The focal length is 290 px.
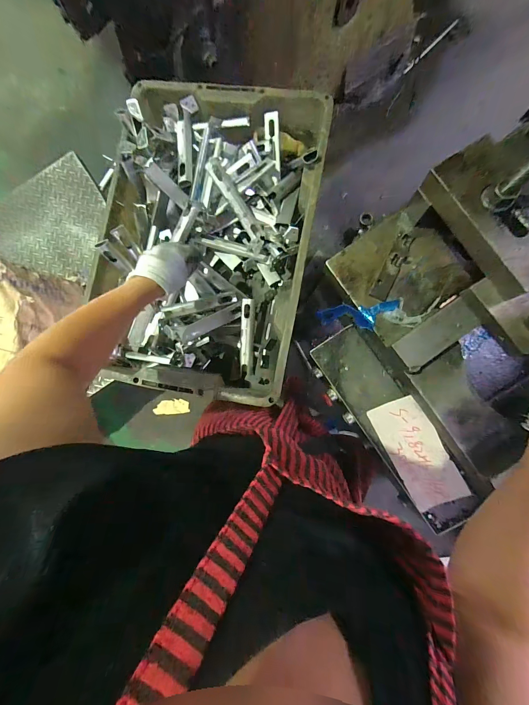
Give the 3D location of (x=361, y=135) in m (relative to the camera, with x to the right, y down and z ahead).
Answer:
(0.466, -1.047, 1.397)

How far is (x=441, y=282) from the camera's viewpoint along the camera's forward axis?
459 millimetres

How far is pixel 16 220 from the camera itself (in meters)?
1.152

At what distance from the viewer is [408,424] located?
0.531 m

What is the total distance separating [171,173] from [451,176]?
0.491m

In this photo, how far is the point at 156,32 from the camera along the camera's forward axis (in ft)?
2.731

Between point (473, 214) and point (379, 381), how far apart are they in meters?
0.299

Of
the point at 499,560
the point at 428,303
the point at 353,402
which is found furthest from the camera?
the point at 353,402

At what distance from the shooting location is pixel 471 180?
36.9 cm

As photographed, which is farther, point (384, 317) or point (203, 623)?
point (384, 317)

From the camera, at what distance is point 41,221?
1140 mm

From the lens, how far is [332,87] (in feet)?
4.034

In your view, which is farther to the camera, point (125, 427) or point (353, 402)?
point (125, 427)

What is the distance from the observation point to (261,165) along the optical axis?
0.582 metres

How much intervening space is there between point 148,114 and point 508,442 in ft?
2.885

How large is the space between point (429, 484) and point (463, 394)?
0.196 m

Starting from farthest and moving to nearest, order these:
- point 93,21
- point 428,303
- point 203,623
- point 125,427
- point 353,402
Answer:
point 125,427
point 93,21
point 353,402
point 428,303
point 203,623

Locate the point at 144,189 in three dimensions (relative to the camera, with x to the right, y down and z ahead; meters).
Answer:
(-0.248, -0.339, 0.601)

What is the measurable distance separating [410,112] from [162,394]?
1.718 m

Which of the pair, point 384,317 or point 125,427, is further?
point 125,427

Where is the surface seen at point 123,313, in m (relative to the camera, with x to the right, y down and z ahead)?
(-0.188, -0.052, 0.387)

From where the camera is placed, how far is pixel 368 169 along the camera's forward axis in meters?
1.381

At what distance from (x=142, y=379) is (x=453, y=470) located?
580 mm
